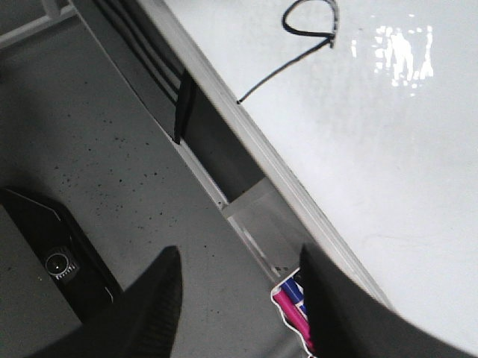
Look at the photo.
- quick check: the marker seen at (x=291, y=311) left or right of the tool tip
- I'm going with right.
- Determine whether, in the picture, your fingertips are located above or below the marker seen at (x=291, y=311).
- The fingertips appear above the marker seen at (x=291, y=311) in the picture.
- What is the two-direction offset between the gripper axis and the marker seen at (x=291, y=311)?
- Move 2.4 inches to the right and 9.2 inches down.
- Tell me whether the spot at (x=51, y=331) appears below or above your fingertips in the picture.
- In the picture, the spot at (x=51, y=331) is below the fingertips.
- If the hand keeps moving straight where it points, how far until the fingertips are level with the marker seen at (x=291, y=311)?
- It's 9.7 inches.
